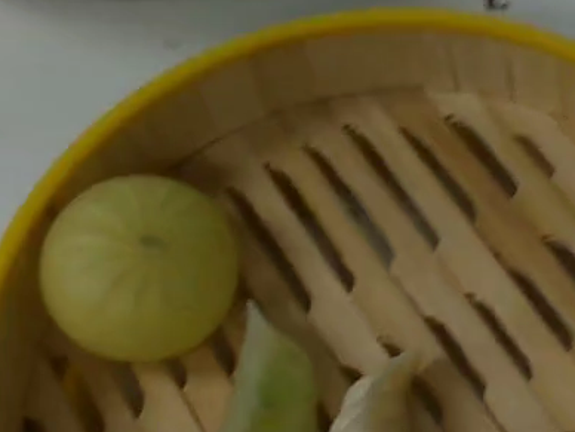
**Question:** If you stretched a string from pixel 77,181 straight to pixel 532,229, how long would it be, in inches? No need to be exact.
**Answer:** 5 inches

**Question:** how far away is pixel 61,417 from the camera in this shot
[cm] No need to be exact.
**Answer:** 38 centimetres

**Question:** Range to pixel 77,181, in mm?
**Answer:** 400 millimetres

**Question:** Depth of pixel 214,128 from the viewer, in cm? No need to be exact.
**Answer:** 42 centimetres

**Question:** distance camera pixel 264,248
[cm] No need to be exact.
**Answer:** 41 centimetres

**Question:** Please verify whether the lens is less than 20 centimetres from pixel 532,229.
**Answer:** no

